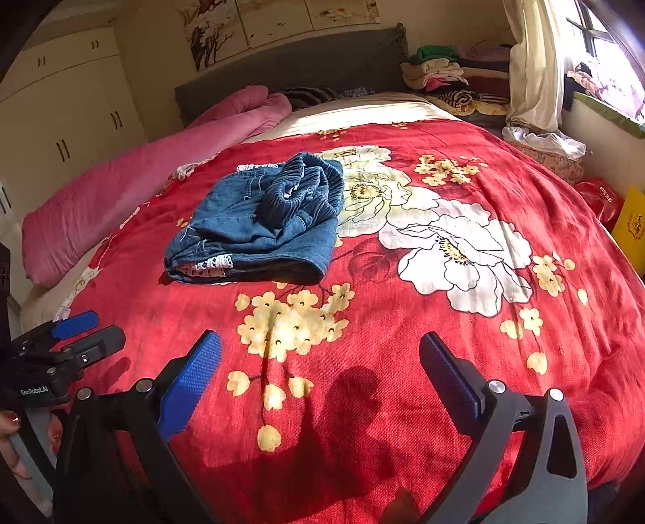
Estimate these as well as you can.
How do the point at column 324, row 454 and the point at column 159, row 101 compare, which is closer to the camera?
point at column 324, row 454
How do the point at column 249, row 403 and the point at column 128, row 177 compare, which is closer to the camera?
point at column 249, row 403
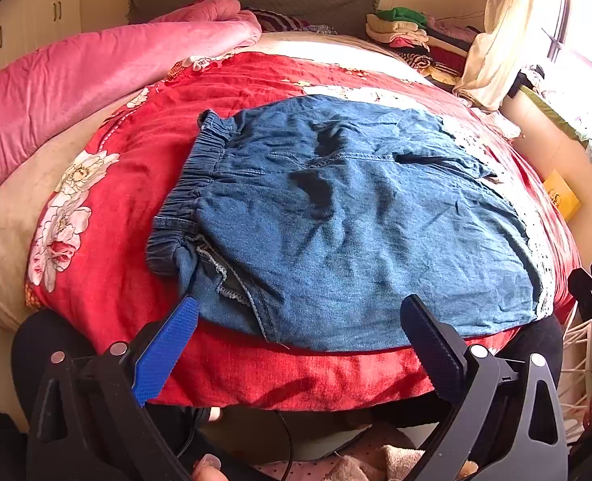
How do the point at column 324, row 73 and the point at column 407, row 223 compare, which is closer to the camera?
point at column 407, row 223
How do the point at column 400, row 247 and the point at column 195, row 246 compare, which is closer to the camera?
point at column 195, row 246
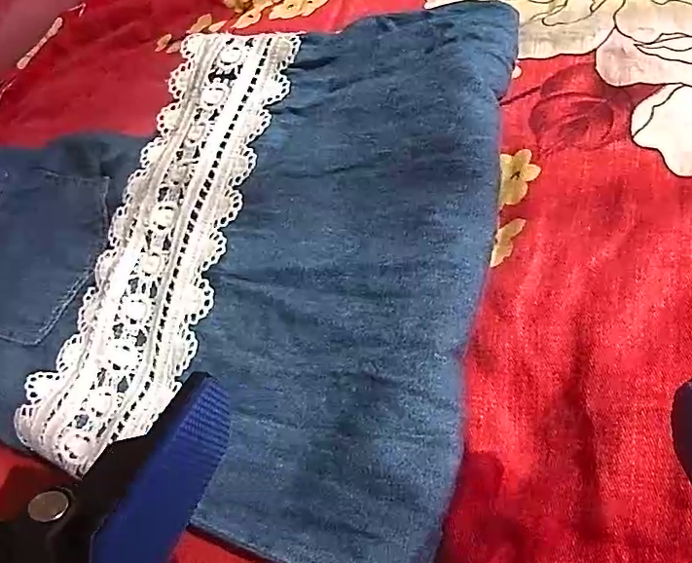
How do the point at column 635, row 284 and the point at column 430, row 138 compare, which is closer to the camera?
point at column 635, row 284
How do the point at column 315, row 485 and the point at column 111, row 90 compare, which is closer to the camera?
point at column 315, row 485
